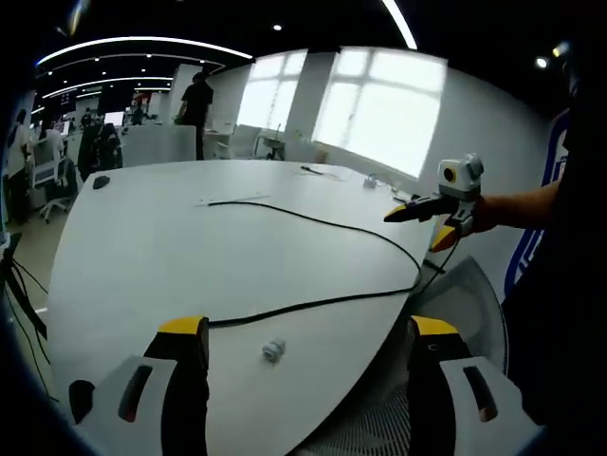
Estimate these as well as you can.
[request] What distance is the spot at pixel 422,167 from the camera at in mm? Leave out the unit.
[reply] 2120
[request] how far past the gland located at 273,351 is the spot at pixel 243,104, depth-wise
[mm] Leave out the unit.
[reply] 4014
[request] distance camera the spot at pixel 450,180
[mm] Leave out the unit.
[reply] 274
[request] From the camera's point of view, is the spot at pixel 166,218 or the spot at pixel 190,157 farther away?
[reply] spot at pixel 190,157
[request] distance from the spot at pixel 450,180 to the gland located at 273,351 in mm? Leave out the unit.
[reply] 383
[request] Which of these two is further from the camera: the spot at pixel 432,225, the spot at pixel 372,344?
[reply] spot at pixel 432,225
